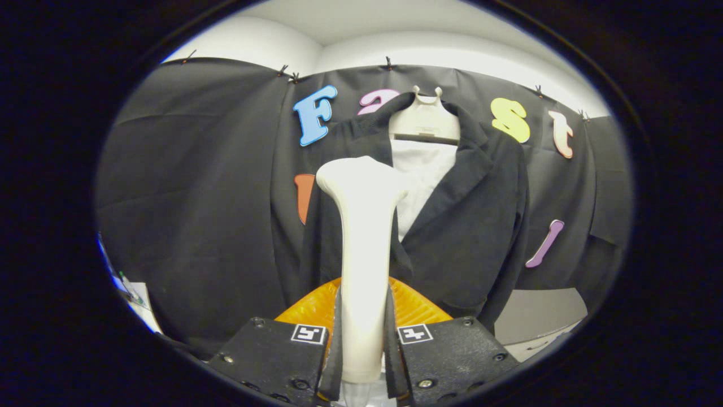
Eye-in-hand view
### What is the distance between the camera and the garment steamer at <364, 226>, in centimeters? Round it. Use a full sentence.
In this image, the depth of the garment steamer at <364, 226> is roughly 13 cm.

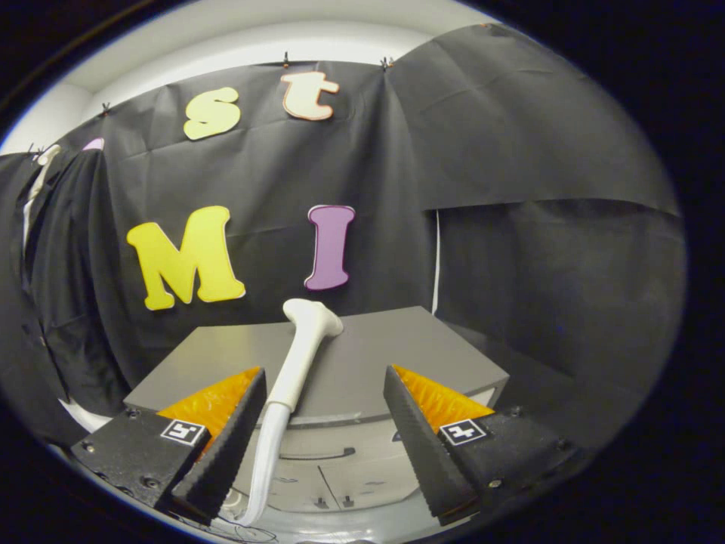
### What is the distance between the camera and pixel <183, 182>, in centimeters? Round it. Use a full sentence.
In this image, the depth of pixel <183, 182> is roughly 52 cm.

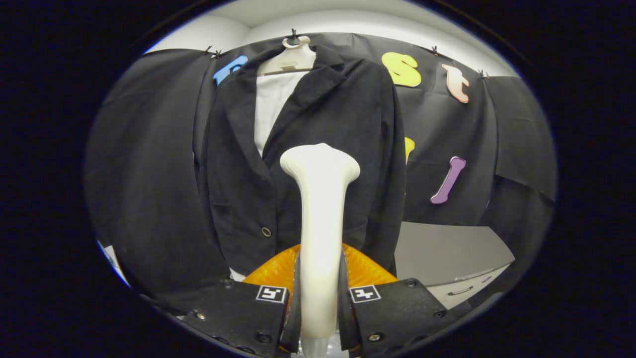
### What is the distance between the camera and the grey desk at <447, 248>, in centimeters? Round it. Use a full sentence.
In this image, the depth of the grey desk at <447, 248> is roughly 29 cm.

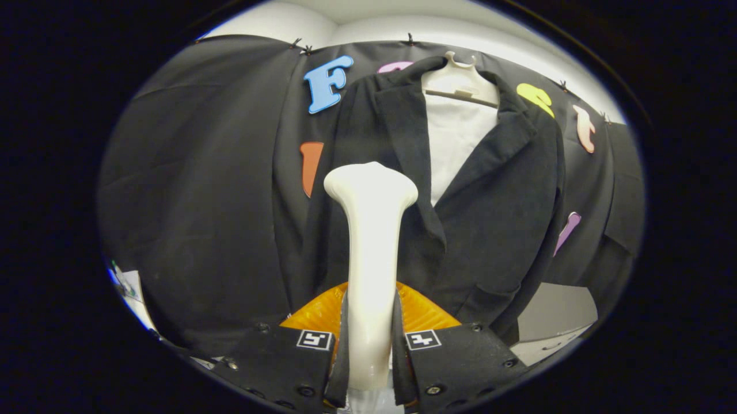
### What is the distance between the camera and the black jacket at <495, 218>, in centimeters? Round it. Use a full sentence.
In this image, the depth of the black jacket at <495, 218> is roughly 21 cm.

